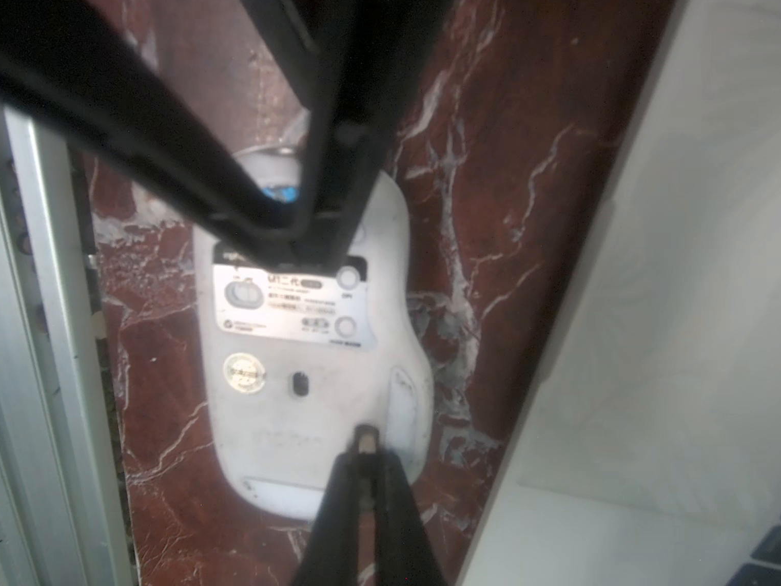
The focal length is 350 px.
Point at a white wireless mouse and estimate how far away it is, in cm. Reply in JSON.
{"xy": [312, 353], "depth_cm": 8.8}
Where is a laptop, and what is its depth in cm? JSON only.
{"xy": [682, 471], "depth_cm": 11.6}
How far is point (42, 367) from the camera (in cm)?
14.3
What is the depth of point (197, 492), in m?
0.16
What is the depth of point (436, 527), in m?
0.15
